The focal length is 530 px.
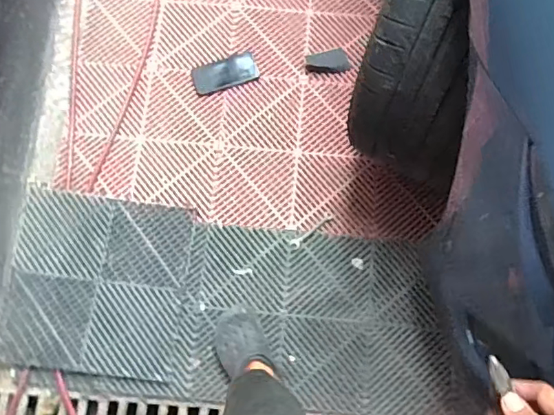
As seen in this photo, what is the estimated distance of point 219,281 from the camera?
4.247ft

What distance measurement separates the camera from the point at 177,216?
1.319m

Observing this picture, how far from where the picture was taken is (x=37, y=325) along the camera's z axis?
1.249 metres

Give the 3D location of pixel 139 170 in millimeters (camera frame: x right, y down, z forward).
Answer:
(-349, -97, 1360)

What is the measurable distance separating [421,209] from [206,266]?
538mm

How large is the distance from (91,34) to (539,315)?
4.257 ft

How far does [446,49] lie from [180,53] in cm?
84.0

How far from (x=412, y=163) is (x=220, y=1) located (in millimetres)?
807

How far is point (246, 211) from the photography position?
132.7 cm

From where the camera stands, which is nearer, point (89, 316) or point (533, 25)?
point (533, 25)

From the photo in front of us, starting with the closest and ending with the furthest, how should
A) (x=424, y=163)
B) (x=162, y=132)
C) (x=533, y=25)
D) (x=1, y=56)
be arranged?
(x=533, y=25) < (x=424, y=163) < (x=1, y=56) < (x=162, y=132)

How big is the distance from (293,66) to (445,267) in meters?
0.692

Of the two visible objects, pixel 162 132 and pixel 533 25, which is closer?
pixel 533 25

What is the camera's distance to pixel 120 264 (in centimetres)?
129.0

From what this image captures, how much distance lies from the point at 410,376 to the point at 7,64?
1.188 meters

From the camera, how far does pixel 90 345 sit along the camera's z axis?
1.253 meters

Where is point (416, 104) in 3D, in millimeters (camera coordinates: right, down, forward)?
(227, -167, 855)

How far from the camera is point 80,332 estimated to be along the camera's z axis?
1255 mm

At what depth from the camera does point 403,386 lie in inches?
48.56

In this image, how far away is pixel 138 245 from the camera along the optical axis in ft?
4.266

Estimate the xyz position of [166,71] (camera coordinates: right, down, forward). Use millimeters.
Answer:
(-294, -365, 1416)

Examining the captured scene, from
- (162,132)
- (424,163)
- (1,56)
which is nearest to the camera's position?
(424,163)
